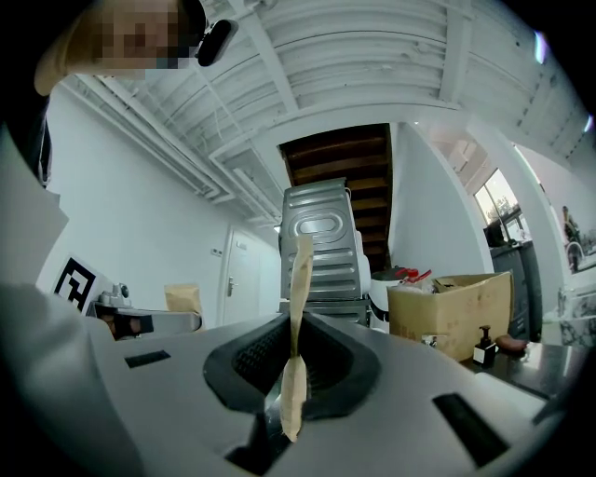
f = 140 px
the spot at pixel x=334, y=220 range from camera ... 0.9 m.
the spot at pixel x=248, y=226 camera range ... 2.8 m.
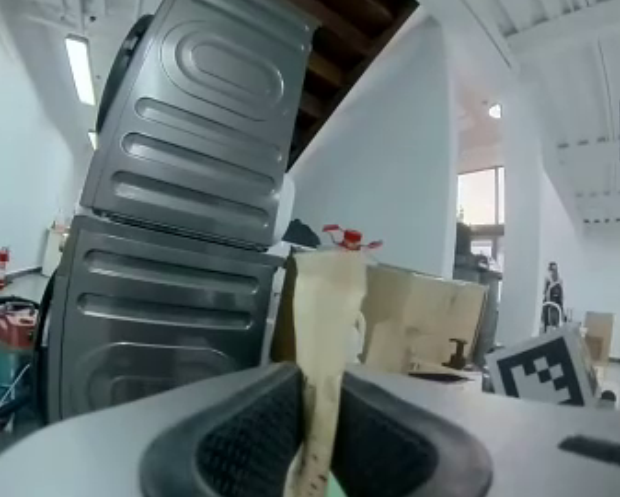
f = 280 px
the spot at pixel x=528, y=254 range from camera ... 1.6 m.
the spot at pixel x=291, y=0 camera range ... 1.2 m.
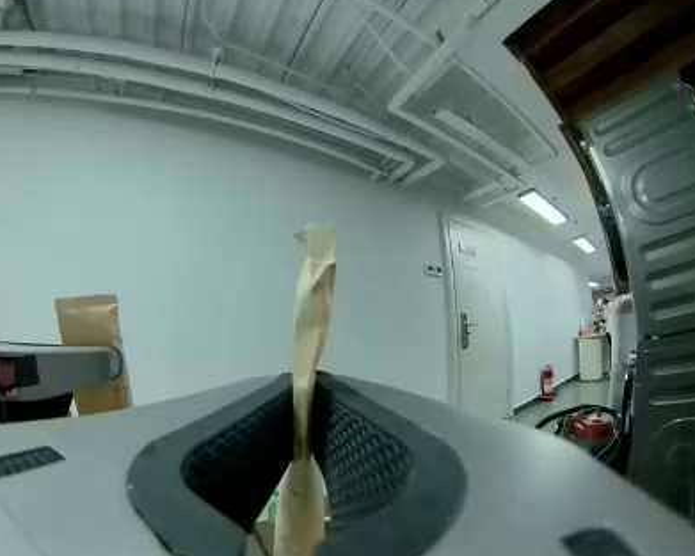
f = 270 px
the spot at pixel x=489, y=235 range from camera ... 2.9 m.
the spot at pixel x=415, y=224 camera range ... 2.3 m.
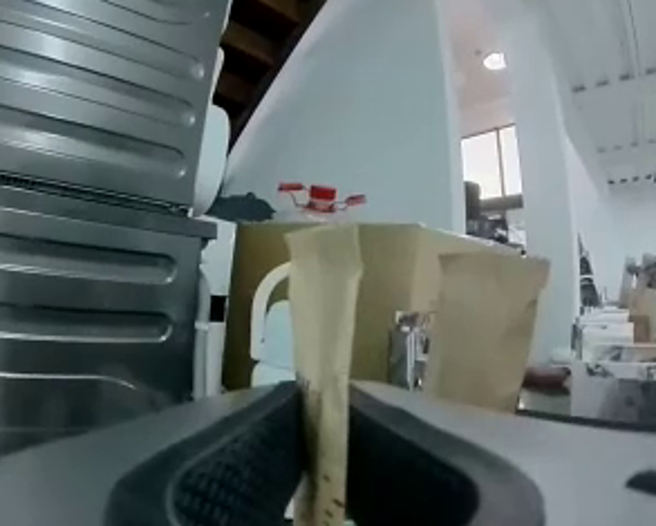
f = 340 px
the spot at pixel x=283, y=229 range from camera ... 0.7 m.
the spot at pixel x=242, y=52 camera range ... 1.6 m.
